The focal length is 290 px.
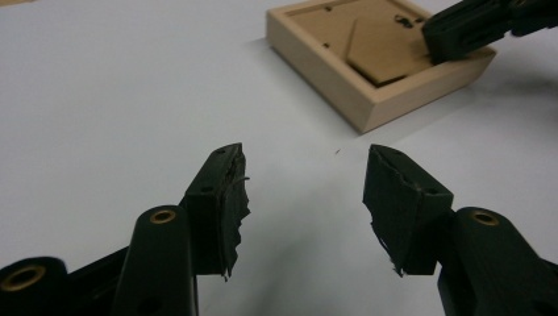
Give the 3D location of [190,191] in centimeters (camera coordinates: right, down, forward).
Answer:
(-2.3, 0.9, 7.4)

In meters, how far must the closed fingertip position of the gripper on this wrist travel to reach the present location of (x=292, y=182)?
0.046

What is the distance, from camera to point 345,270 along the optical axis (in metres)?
0.131

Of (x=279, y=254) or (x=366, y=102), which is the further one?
(x=366, y=102)

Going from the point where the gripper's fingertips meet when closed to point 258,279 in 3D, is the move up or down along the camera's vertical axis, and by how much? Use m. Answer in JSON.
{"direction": "down", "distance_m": 0.047}

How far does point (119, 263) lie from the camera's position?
6.7 cm

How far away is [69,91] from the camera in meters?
0.195

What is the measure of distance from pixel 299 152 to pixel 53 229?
131mm

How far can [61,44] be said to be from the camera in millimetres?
229

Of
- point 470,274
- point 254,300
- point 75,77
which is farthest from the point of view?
point 75,77

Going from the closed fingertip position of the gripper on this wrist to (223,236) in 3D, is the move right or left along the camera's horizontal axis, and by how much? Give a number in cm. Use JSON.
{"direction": "left", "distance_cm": 2.5}

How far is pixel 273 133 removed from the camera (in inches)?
7.12

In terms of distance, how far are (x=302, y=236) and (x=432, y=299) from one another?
2.49 inches

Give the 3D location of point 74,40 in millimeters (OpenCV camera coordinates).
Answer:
(-169, -97, 234)

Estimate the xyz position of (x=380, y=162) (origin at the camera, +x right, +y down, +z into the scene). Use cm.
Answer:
(3.3, 0.1, 9.2)

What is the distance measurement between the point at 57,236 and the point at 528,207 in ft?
0.801

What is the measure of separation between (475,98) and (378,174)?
0.576 ft

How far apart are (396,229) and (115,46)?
0.250 meters

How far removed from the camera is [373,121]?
177 millimetres

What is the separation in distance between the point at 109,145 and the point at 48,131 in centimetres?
4.2

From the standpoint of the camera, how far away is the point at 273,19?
0.714 feet

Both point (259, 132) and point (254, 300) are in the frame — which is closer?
point (254, 300)

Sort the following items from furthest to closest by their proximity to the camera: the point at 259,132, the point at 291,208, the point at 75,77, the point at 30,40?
the point at 30,40
the point at 75,77
the point at 259,132
the point at 291,208

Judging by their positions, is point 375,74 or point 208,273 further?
point 375,74

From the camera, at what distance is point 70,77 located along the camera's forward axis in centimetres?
20.4

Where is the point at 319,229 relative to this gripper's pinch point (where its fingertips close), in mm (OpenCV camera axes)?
(10, 28, 29)

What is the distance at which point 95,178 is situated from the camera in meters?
0.154
